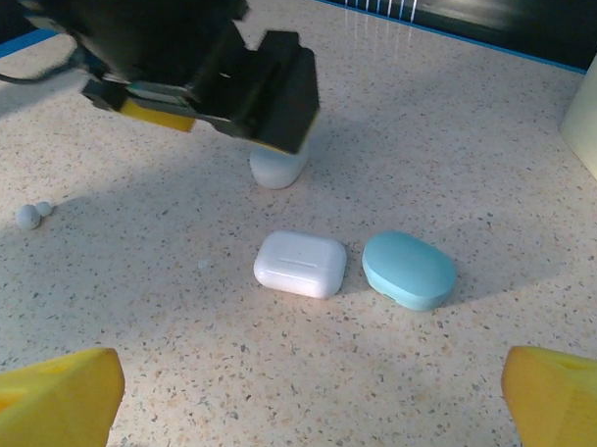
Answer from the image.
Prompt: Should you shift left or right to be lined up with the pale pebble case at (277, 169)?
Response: Left

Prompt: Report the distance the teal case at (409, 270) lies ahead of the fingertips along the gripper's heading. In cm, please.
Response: 13.2 centimeters

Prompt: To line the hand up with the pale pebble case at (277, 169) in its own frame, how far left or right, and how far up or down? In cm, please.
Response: 2.6 centimeters to the left, 2.6 centimeters down

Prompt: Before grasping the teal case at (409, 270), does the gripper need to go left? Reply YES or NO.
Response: NO

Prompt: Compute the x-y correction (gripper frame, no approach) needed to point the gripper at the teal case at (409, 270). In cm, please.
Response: 6.1 centimeters to the right, 5.7 centimeters down

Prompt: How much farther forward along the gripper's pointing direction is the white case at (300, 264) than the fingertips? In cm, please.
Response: 14.4 centimeters

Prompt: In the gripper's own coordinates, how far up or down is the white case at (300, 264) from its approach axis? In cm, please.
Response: 6.0 centimeters down

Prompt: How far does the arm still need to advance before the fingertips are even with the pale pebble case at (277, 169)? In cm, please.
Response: 23.6 centimeters

